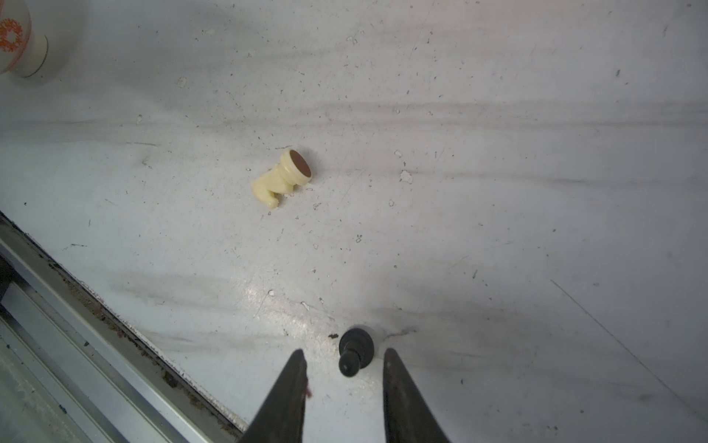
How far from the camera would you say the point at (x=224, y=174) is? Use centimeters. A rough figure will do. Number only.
19
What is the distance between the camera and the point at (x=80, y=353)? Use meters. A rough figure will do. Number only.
0.19
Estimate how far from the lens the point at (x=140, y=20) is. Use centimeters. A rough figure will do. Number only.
23
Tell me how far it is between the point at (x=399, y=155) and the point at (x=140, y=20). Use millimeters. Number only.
272
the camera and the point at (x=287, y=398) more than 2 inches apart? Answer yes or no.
yes
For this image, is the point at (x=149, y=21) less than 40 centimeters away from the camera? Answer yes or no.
yes
